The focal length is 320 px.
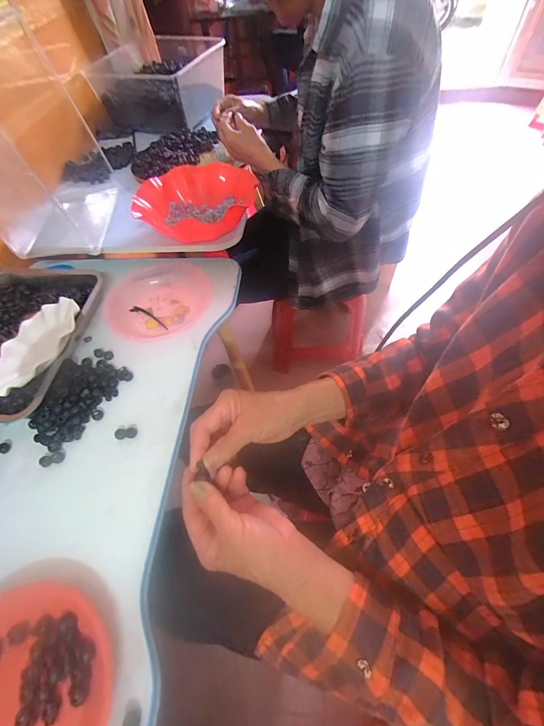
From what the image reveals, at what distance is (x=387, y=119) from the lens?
0.514 metres

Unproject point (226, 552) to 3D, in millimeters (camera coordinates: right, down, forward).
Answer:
(-41, 170, 285)

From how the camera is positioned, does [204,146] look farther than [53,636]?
Yes

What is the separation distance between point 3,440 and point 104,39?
1.170 meters

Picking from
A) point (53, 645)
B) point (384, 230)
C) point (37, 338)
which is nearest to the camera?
point (53, 645)

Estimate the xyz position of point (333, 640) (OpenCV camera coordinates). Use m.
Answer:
(0.053, 0.238, 0.273)

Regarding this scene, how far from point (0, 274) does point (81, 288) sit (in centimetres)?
15.6

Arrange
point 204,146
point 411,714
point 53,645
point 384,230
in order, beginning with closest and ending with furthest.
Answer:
point 411,714 → point 53,645 → point 384,230 → point 204,146

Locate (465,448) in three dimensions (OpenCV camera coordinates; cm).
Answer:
(14.5, 6.4, 23.8)

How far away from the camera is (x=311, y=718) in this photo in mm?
753

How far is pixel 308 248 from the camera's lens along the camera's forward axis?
2.543 feet

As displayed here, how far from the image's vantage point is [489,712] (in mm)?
239

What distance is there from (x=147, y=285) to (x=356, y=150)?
45.1cm

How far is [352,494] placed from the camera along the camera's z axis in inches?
14.79

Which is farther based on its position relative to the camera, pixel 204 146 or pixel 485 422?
pixel 204 146

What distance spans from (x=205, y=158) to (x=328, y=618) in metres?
0.949

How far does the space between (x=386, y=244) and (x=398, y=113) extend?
282 mm

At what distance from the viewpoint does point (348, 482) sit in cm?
38.4

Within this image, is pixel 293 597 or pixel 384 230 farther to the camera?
pixel 384 230

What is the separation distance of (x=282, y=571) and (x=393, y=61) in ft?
2.250

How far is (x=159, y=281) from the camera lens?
24.57 inches

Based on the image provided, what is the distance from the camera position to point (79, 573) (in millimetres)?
373

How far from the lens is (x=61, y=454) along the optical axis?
0.453 metres
